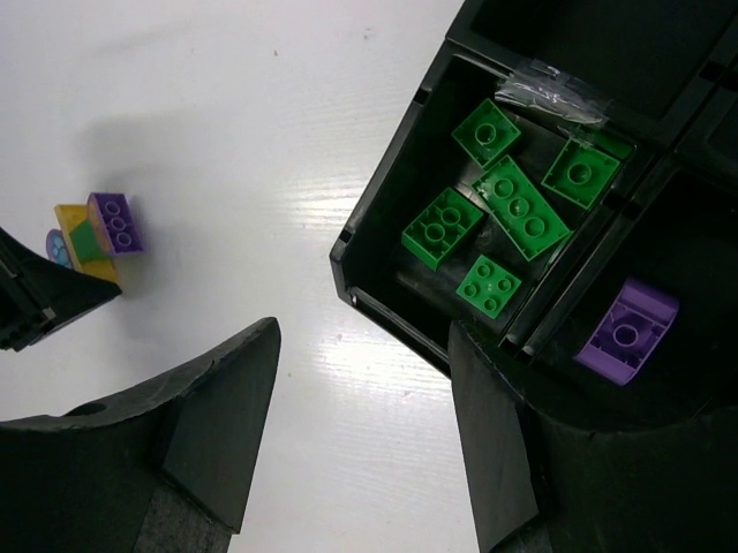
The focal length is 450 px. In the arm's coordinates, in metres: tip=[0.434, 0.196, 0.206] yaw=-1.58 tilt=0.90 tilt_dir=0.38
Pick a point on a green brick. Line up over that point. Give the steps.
Green brick: at (534, 227)
Going straight down, the gripper lands at: (478, 288)
Error right in the image ~ 0.033 m
Error up in the image ~ 0.039 m
Image right, in the arm's axes = (cos(yaw), sin(yaw)) = (cos(-1.58), sin(-1.58)) = (-0.009, -1.000)
Image up, in the arm's axes = (-sin(yaw), cos(yaw)) = (1.000, -0.009)
Move = error right * image right + error up * image up = 0.033 * (-0.009, -1.000) + 0.039 * (1.000, -0.009) = (0.039, -0.033) m
New position = tip + move = (0.434, 0.196) + (0.039, -0.033) = (0.473, 0.163) m
Length of the move = sqrt(0.039**2 + (-0.033)**2) = 0.051 m
Already lined up (within 0.02 m)? 0.051 >= 0.02, so no
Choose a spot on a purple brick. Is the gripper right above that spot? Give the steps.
Purple brick: at (626, 336)
Going straight down, the gripper lands at: (478, 288)
Error right in the image ~ 0.087 m
Error up in the image ~ -0.025 m
Image right, in the arm's axes = (cos(yaw), sin(yaw)) = (cos(-1.58), sin(-1.58)) = (-0.009, -1.000)
Image up, in the arm's axes = (-sin(yaw), cos(yaw)) = (1.000, -0.009)
Move = error right * image right + error up * image up = 0.087 * (-0.009, -1.000) + (-0.025) * (1.000, -0.009) = (-0.026, -0.087) m
New position = tip + move = (0.434, 0.196) + (-0.026, -0.087) = (0.408, 0.109) m
Length of the move = sqrt((-0.026)**2 + (-0.087)**2) = 0.091 m
Lined up (within 0.02 m)? 0.091 >= 0.02, so no
